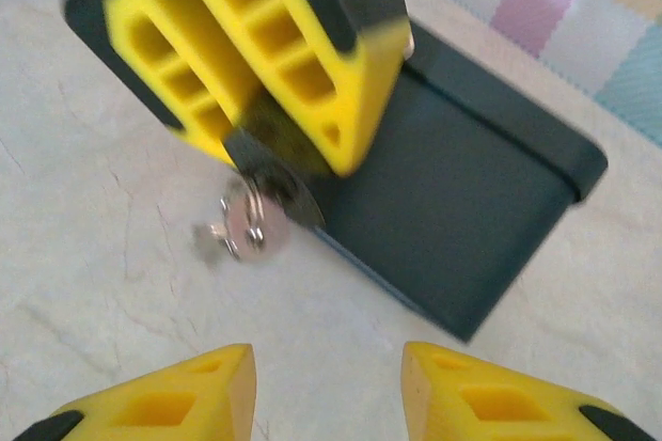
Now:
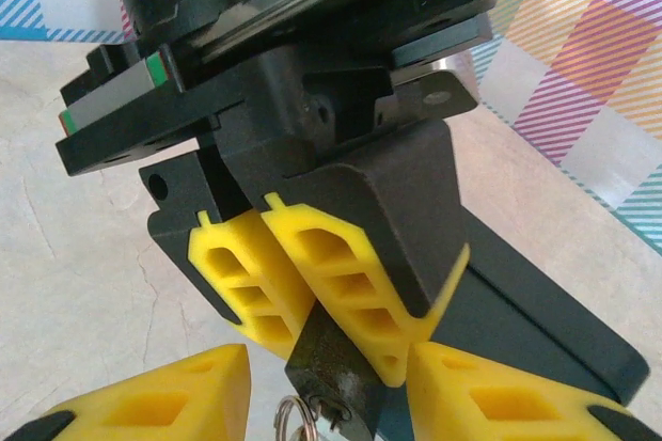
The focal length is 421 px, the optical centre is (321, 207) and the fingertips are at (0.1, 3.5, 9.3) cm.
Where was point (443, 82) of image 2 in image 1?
out of view
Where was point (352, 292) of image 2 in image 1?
[282, 46]
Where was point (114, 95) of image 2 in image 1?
out of view
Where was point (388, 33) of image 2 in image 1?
out of view
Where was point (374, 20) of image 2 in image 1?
out of view
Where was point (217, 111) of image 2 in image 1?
out of view
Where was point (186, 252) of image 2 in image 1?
[106, 36]
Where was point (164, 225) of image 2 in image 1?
[78, 7]
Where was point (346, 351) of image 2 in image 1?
[289, 132]
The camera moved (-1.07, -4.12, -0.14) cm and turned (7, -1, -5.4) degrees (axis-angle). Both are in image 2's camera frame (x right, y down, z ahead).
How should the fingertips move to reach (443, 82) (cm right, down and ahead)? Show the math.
Match in image 1: out of view, so can't triangulate
Estimated depth ≈ 13.8 cm
Right of the camera = (x - centre x) × depth / focal length = (443 - 321) × 13.8 / 421 = 4.0 cm
Down from the camera = (y - centre y) × depth / focal length = (82 - 207) × 13.8 / 421 = -4.1 cm
Offset = (right, down, depth) - fingertips = (4.0, -4.1, 13.8) - (0.1, 3.5, 9.3) = (3.9, -7.6, 4.5) cm
Would closing now pinch that exact spot? no
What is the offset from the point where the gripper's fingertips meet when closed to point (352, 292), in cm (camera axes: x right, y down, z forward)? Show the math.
Match in image 1: (282, 46)
Lens distortion: small
Corrected for the turn = (282, 46) rotated by (-7, 1, 5.4) degrees = (303, 100)
Disparity in y = 100 - 292 = -192 px
Pixels from centre = 100 - 207 = -107 px
Depth = (focal length × move down - pixels from centre × move ahead) / disparity = (421 × (-4.12) - (-107) × (-0.14)) / (-192) = (-1734.52 - 14.98) / (-192) = -1749.5 / (-192) = 9.1 cm
Right of the camera = (x - centre x) × depth / focal length = (352 - 321) × 9.1 / 421 = 0.7 cm
Down from the camera = (y - centre y) × depth / focal length = (292 - 207) × 9.1 / 421 = 1.8 cm
Offset = (right, down, depth) - fingertips = (0.7, 1.8, 9.1) - (0.1, 3.5, 9.3) = (0.6, -1.7, -0.2) cm
Would closing now pinch that exact spot? maybe
